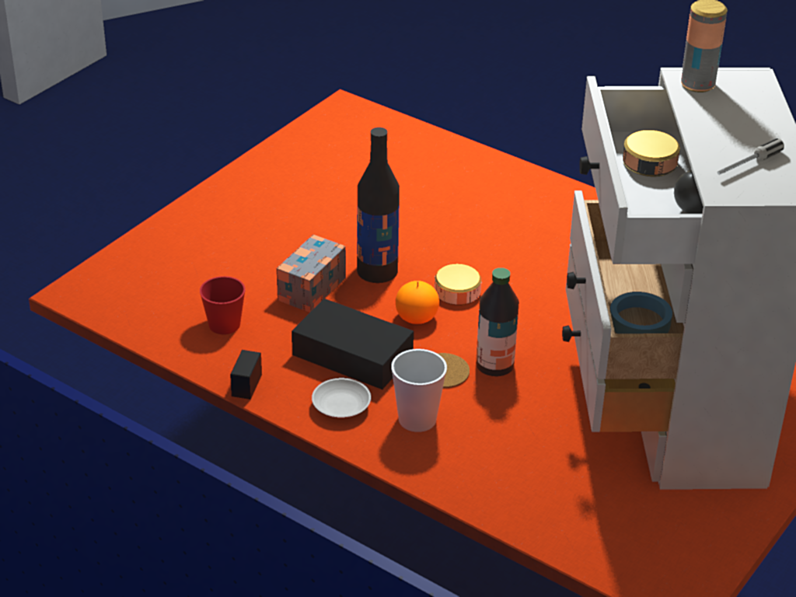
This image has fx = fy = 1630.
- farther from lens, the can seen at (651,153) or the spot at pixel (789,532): The spot at pixel (789,532).
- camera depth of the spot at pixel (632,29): 568 cm.
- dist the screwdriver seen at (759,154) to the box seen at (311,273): 88 cm.
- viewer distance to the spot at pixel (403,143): 336 cm.
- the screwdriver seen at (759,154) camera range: 232 cm.
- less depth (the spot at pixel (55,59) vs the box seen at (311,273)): The box seen at (311,273).
